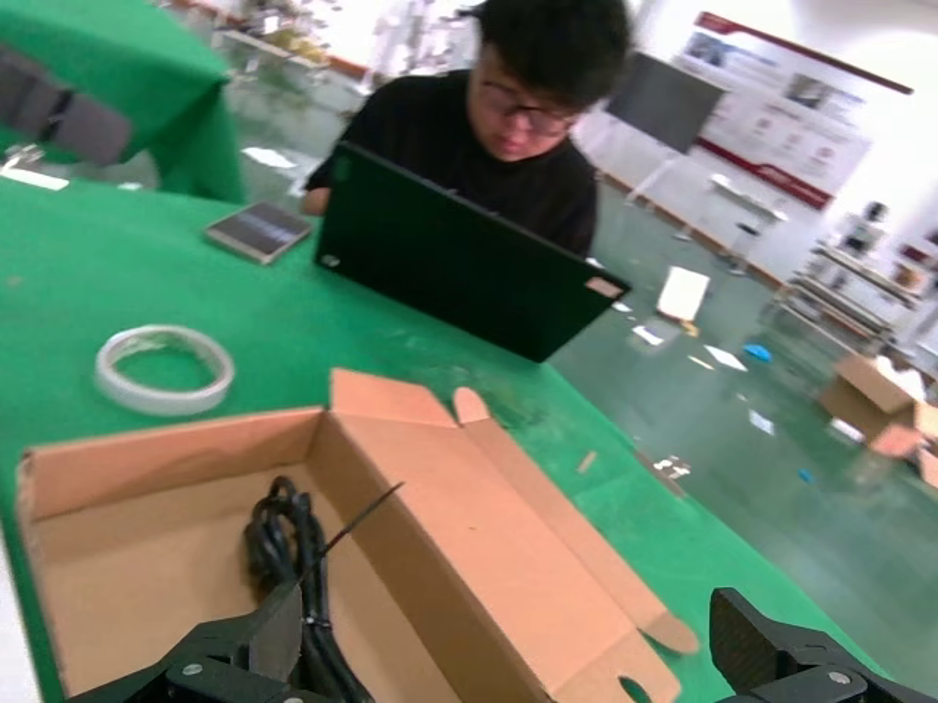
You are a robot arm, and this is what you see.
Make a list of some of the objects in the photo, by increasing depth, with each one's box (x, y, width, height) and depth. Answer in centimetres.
- black coiled cable: [245, 476, 157, 227], 33.5 cm
- open cardboard box: [21, 371, 677, 332], 34.9 cm
- white tape roll: [95, 325, 139, 91], 39.1 cm
- black laptop: [315, 144, 315, 218], 62.0 cm
- eyeglasses: [481, 81, 94, 55], 72.9 cm
- brown cardboard box: [818, 354, 120, 103], 337.8 cm
- metal cart: [764, 245, 156, 109], 561.1 cm
- wall poster board: [674, 13, 239, 196], 563.3 cm
- black monitor screen: [607, 54, 117, 100], 625.7 cm

